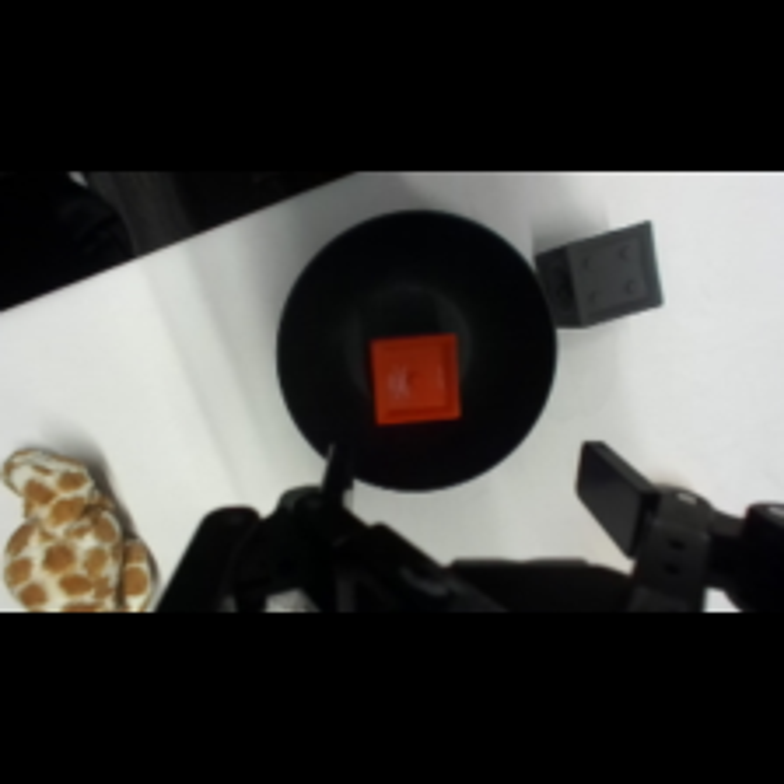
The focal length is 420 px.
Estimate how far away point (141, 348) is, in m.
0.323
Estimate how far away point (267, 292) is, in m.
0.320
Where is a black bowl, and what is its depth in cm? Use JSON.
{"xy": [407, 274], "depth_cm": 31.8}
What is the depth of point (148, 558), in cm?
35.1
